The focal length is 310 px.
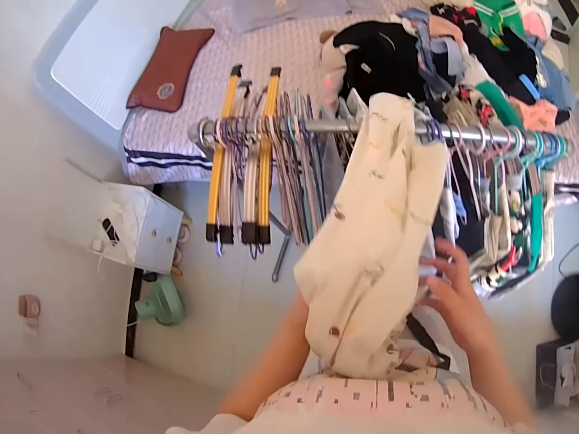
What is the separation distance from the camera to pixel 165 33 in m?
1.191

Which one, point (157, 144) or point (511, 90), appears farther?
point (157, 144)

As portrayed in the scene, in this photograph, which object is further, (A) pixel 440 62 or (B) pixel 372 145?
(A) pixel 440 62

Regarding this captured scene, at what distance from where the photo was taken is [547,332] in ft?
3.083

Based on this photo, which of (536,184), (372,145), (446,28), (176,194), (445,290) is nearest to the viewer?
(445,290)

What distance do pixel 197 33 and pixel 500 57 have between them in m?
1.287

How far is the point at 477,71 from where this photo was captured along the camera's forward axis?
2.646 ft

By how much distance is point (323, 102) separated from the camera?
101.8cm

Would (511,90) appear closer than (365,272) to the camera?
No

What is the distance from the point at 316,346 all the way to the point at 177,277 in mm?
1310

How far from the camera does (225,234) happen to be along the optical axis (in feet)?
2.006

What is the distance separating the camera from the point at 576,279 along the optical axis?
1.034 m

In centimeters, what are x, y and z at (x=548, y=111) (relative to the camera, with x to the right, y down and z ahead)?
(91.6, -37.7, 76.2)

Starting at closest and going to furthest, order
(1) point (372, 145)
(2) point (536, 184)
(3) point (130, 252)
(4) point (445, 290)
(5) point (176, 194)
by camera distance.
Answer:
(4) point (445, 290), (1) point (372, 145), (2) point (536, 184), (3) point (130, 252), (5) point (176, 194)

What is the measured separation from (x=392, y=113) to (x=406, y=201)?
0.189m

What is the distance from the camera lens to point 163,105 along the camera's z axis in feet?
3.663

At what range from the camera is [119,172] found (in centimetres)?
117.1

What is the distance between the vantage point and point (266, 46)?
1.137 metres

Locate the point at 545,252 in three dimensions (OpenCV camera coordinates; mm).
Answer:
(541, 86, 488)

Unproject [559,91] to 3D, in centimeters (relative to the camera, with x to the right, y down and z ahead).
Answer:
(104.8, -50.0, 78.8)

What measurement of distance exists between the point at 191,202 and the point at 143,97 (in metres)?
0.549

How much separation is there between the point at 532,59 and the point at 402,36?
53.3cm

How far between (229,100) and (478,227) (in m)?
0.572
